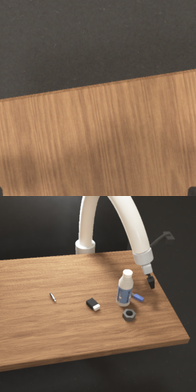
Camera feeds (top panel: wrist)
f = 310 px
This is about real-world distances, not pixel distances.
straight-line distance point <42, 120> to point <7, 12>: 97 cm
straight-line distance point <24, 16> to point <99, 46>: 28 cm
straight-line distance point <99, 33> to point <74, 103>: 95 cm
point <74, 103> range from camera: 20 cm
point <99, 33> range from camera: 112 cm
